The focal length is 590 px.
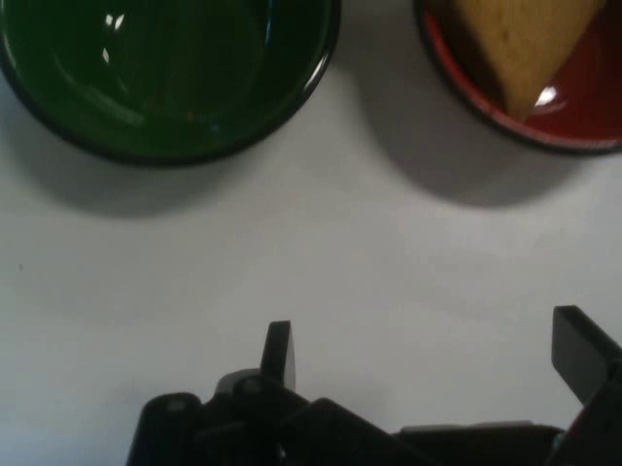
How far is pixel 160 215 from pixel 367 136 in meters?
0.120

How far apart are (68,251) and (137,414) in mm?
90

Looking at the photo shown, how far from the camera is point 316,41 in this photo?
0.921 ft

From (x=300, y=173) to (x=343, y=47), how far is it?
0.076 metres

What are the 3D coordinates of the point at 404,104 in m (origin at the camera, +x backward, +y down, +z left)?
(-0.330, -0.072, -0.052)

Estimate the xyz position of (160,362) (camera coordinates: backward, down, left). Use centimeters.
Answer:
(-30.4, 6.7, 7.8)

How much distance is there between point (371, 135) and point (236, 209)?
3.36 inches

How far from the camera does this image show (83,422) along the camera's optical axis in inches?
11.73

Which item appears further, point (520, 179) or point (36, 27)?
point (520, 179)

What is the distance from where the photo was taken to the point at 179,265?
310 millimetres

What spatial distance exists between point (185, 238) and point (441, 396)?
6.32 inches

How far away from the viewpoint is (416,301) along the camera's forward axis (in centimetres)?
31.9

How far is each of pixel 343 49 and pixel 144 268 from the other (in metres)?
0.163

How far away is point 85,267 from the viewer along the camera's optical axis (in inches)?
12.03

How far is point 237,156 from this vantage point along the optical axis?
319mm

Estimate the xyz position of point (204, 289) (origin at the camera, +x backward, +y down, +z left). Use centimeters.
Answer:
(-31.0, 3.0, 5.6)

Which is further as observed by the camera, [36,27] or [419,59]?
[419,59]

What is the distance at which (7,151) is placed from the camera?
309mm

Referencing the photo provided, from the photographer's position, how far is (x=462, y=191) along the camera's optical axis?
328mm

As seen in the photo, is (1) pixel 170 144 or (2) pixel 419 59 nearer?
(1) pixel 170 144

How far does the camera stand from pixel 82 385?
0.300 meters
